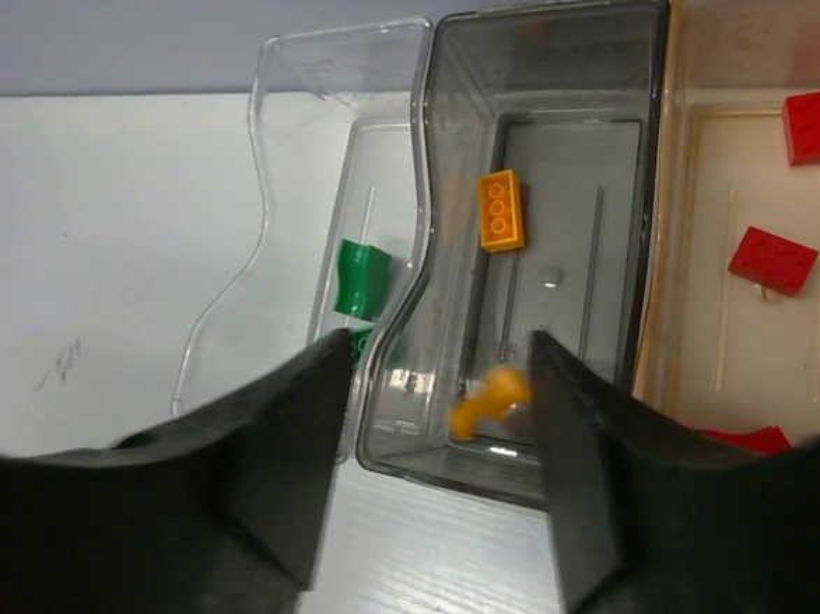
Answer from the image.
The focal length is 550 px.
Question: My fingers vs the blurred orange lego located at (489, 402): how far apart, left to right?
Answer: right 0.7 in

